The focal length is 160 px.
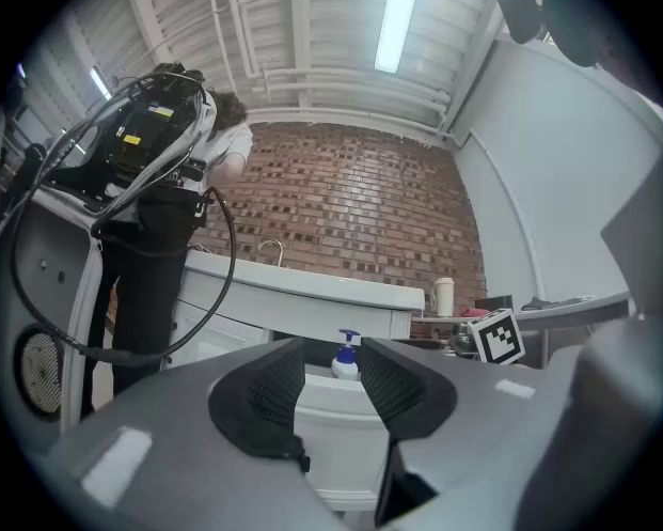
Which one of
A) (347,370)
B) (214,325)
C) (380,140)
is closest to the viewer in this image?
(347,370)

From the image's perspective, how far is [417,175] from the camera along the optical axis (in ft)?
3.567

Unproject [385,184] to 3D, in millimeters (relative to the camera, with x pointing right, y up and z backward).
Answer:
(385, 575, -1038)

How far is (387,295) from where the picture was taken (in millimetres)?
337

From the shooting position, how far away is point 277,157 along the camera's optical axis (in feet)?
3.576

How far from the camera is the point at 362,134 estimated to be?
4.007ft

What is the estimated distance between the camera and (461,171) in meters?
1.119

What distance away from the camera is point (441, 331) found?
0.636 meters

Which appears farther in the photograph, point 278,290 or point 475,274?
point 475,274

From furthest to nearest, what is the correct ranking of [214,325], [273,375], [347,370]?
[214,325]
[347,370]
[273,375]

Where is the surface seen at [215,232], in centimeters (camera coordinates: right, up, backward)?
(-74.5, 21.2, -89.2)

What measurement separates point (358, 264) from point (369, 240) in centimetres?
16.1

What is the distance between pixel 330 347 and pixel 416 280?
0.690m

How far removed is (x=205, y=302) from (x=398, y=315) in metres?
0.482

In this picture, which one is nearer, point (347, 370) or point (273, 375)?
point (273, 375)

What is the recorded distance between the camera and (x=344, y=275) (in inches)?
33.07

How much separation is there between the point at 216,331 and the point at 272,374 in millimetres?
397

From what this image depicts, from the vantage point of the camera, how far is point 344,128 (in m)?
1.236

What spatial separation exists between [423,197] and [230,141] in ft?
3.848

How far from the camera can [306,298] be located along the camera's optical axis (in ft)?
1.211

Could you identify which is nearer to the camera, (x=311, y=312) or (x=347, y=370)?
(x=347, y=370)

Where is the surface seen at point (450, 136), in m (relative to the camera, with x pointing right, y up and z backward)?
(1.224, 1.338, -1.167)

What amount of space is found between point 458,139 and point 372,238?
4.990 feet
